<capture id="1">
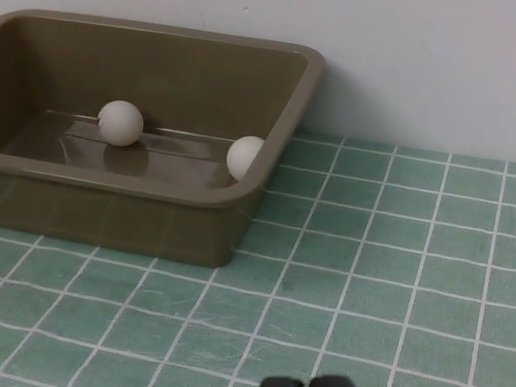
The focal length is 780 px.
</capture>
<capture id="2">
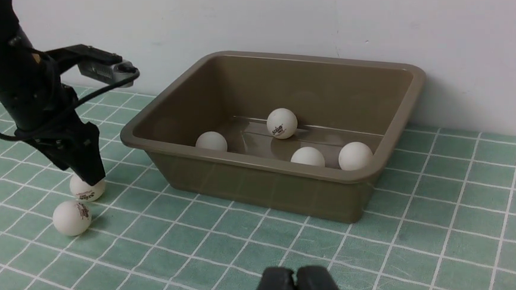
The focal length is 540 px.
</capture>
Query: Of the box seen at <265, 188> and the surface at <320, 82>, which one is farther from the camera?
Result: The surface at <320, 82>
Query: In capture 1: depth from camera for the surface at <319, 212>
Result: Approx. 64.0 centimeters
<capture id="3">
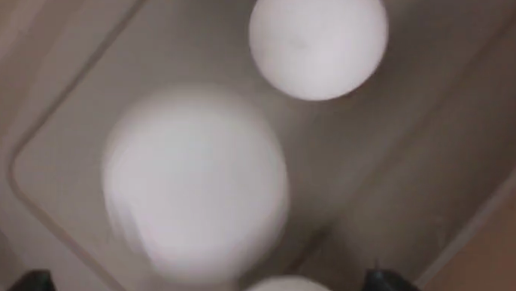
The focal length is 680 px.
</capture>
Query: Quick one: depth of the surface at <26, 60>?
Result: Approx. 24.5 centimeters
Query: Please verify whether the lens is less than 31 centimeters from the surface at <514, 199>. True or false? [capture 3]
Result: True
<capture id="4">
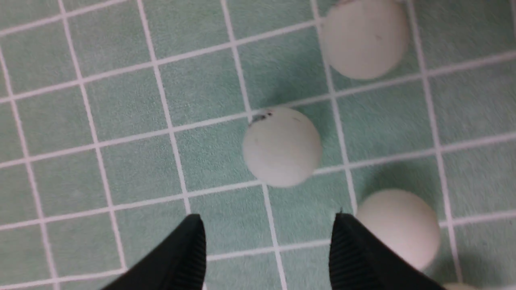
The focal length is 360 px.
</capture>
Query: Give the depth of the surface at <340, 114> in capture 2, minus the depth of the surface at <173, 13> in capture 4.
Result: 50.5 centimeters
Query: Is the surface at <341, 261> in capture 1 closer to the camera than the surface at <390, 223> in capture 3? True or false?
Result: False
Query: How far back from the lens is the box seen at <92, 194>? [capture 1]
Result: Approx. 55.2 centimeters
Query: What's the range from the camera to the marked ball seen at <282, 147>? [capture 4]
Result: Approx. 17.8 centimeters
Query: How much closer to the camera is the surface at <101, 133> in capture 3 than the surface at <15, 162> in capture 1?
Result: 31.5 centimeters
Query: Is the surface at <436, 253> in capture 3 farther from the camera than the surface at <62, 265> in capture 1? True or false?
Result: False
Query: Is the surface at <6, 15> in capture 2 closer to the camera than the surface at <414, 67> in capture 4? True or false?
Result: False
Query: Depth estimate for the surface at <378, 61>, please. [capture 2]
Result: Approx. 67.2 centimeters
